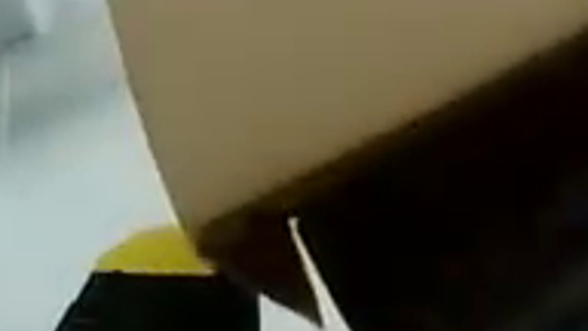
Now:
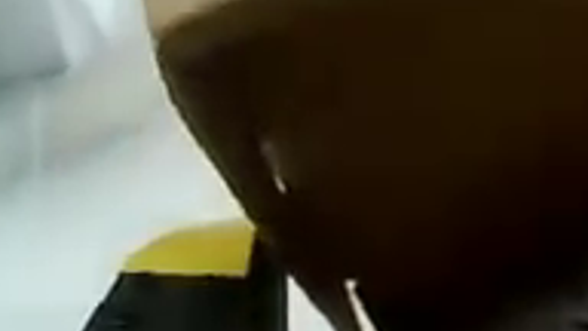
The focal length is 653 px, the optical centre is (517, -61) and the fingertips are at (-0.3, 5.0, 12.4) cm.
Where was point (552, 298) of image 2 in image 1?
[494, 245]
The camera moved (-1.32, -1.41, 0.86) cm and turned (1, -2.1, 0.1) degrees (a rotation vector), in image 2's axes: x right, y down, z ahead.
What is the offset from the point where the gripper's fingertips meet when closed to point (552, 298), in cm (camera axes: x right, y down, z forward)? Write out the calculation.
In image 1: (494, 245)
Lens distortion: too large to triangulate
Depth ≈ 20.2 cm
Right of the camera ≈ 1.2 cm
Down from the camera ≈ 12.5 cm
Offset = (right, down, depth) − fingertips = (1.2, 12.5, 20.2) − (-0.3, 5.0, 12.4) = (1.5, 7.5, 7.8) cm
Between the fingers? no
